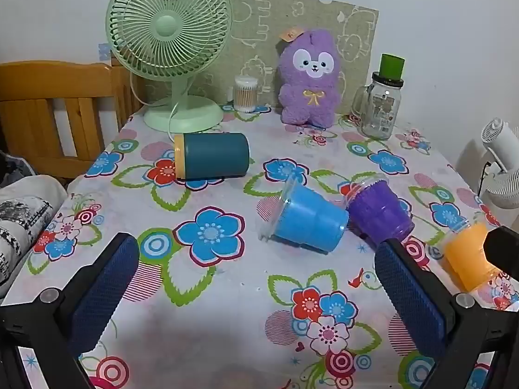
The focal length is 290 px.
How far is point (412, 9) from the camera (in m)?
0.58
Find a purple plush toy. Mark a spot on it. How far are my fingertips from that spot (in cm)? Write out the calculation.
Where the fingertips would meet: at (254, 228), depth ≈ 13.1 cm
Purple plush toy: at (309, 78), depth ≈ 58.1 cm
Ahead = object depth − fingertip depth = 58.1 − 13.1 = 45.0 cm
Right of the fingertips ≈ 11.6 cm
Down from the fingertips ≈ -19.5 cm
Distance = √(ahead² + right² + down²) = √(45.0² + 11.6² + (-19.5)²) = 50.4 cm
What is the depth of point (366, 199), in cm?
31.8
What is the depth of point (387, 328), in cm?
22.4
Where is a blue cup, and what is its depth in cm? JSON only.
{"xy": [309, 219], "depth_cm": 29.1}
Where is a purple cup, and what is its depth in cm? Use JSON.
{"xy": [380, 212], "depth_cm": 30.7}
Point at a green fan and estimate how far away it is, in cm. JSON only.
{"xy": [171, 44], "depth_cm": 42.7}
